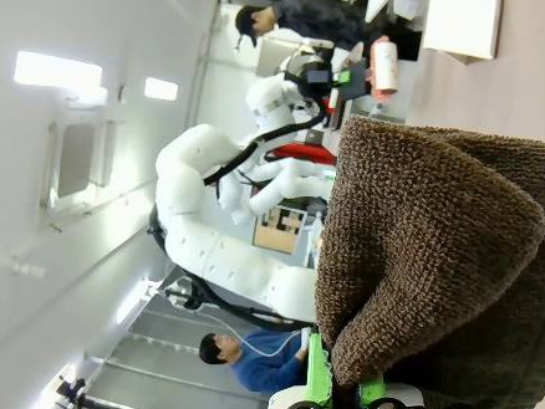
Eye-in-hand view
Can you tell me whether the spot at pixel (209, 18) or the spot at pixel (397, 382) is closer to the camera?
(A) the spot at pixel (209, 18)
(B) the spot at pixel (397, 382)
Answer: (B) the spot at pixel (397, 382)
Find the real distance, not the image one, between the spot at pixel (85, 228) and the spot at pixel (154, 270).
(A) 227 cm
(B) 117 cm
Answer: (A) 227 cm
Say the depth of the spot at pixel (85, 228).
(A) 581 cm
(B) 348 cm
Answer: (B) 348 cm
